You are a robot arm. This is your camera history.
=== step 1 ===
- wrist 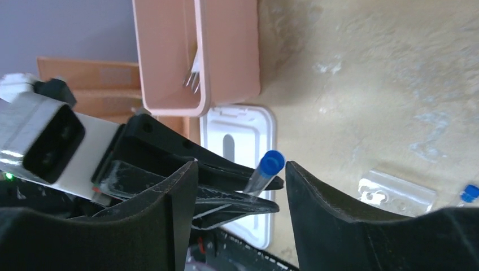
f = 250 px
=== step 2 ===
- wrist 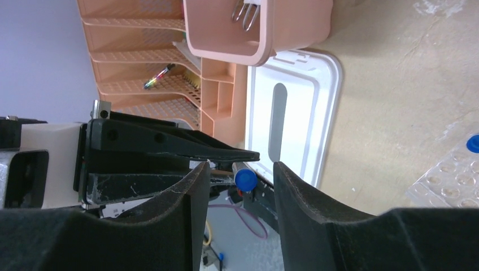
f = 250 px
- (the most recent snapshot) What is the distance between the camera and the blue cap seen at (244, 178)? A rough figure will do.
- 15 cm.
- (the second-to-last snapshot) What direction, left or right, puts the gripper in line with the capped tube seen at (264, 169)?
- Right.
